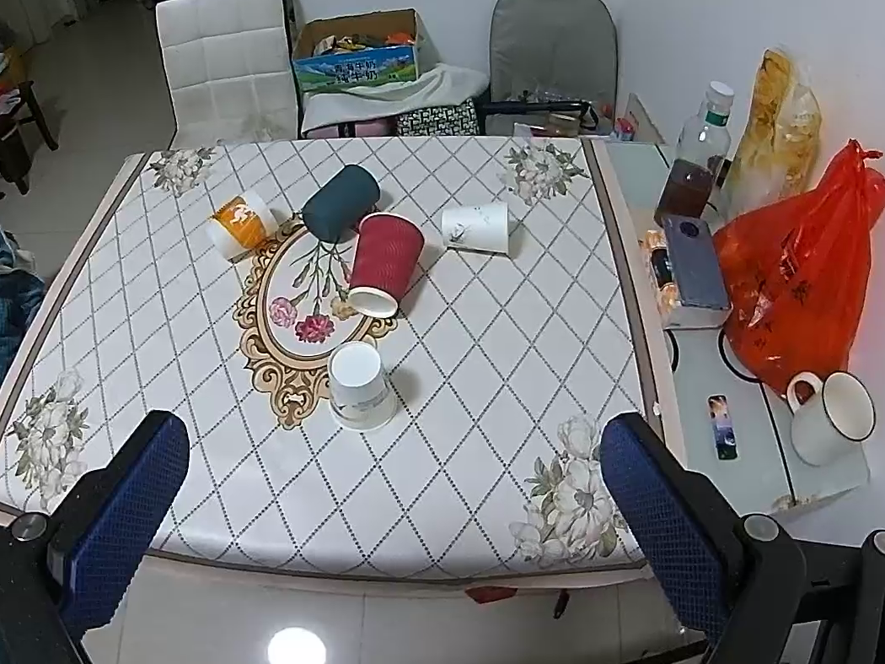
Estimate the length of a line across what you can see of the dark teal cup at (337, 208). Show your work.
True size ≈ 12.6 cm
Endpoints: (312, 233), (372, 175)
Size in pixels = √((372 - 312)² + (233 - 175)²) = 83 px
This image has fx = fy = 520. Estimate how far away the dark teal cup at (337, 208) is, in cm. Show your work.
Distance = focal length · true size / size in pixels = 520 · 12.6 / 83 = 78.9 cm
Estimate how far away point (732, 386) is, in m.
0.574
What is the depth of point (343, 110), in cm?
135.8
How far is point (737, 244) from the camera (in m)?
0.602
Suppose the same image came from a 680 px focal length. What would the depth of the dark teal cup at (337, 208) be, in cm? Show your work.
Distance = focal length · true size / size in pixels = 680 · 12.6 / 83 = 103.2 cm
